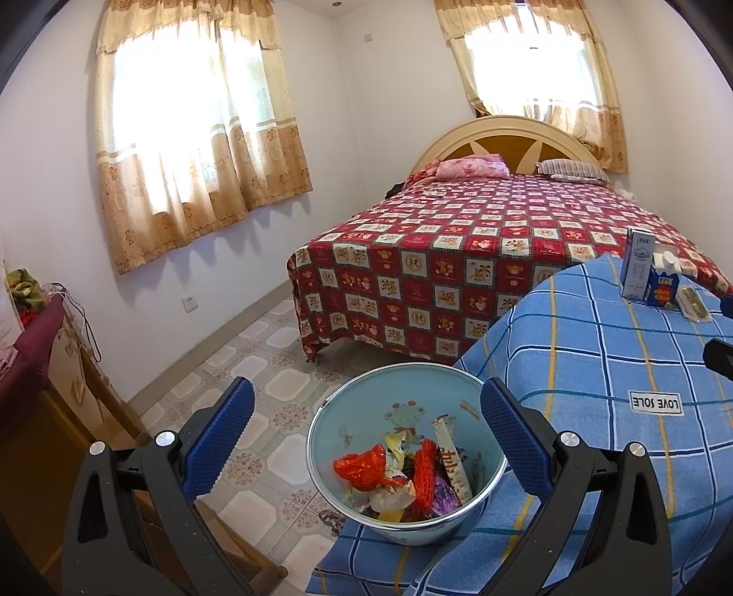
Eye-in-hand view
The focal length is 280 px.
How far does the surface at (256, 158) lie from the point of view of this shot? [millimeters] Estimated at 1619 millimeters.
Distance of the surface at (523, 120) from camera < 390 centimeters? Yes.
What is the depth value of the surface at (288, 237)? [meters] Looks like 2.053 meters.
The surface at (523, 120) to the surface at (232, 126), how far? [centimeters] Somewhere around 231.1 centimeters.
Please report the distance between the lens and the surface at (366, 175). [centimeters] Somewhere near 286.4 centimeters.
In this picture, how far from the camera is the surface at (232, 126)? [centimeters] It's roughly 132.9 centimeters from the lens.
